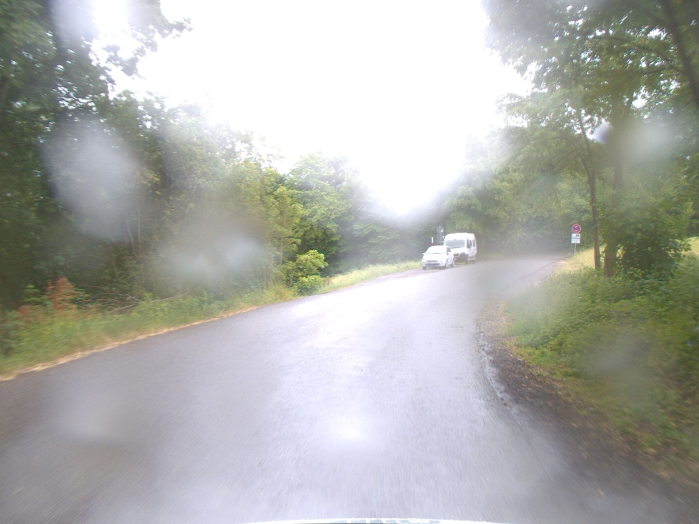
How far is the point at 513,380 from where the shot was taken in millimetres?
9117

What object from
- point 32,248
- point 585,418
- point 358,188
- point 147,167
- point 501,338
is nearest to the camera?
point 585,418

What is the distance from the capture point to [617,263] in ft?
50.0

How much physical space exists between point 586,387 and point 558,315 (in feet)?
13.9

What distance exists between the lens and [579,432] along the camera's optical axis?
21.3ft

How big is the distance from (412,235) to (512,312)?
58483 mm

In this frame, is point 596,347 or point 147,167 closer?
point 596,347

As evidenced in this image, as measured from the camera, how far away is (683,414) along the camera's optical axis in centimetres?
714

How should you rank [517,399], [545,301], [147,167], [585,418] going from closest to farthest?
[585,418] < [517,399] < [545,301] < [147,167]

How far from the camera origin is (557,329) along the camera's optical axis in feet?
42.2

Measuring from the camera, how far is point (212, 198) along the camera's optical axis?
92.3 ft

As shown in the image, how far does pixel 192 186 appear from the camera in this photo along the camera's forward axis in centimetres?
2540

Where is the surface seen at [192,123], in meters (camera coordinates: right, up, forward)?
(-5.77, 4.85, 25.83)

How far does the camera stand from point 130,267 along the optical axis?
82.5ft

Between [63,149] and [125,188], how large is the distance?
14.1ft

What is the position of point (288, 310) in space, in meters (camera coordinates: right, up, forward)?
(-1.55, -1.18, 17.93)

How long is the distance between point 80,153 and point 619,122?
1527 centimetres

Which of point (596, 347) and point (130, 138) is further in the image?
point (130, 138)

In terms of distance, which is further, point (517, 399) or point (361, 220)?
point (361, 220)

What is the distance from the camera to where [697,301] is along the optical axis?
1135 centimetres

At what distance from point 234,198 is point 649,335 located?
64.9ft

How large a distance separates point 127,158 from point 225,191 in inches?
185

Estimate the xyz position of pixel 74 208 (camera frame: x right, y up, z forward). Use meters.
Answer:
(-9.74, 1.80, 24.99)
